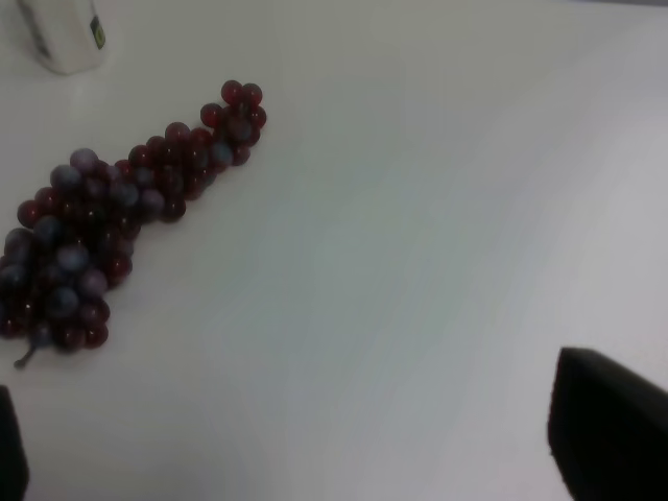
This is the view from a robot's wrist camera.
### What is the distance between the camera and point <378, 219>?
I'd say 45.6cm.

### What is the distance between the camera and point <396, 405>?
I'd say 37.6cm.

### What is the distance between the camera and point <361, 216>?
I'd say 45.8cm.

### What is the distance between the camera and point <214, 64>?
I'd say 55.5cm.

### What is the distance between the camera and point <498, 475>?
I'd say 35.4cm.

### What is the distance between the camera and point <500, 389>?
I'd say 38.3cm.

